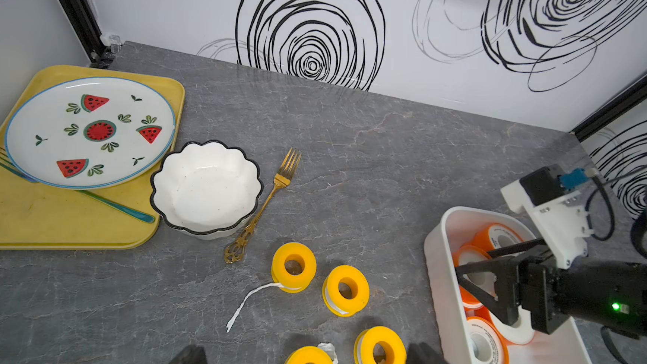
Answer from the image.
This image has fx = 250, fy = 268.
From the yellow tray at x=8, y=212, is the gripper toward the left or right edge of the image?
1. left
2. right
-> 2.
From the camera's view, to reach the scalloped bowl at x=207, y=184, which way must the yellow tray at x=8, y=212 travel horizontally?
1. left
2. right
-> 2.
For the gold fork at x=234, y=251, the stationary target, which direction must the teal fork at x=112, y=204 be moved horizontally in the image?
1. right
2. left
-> 1.
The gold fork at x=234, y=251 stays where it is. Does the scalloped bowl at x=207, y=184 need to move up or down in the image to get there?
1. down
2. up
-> 1.
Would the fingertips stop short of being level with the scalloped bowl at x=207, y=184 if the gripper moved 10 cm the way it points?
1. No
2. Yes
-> 2.
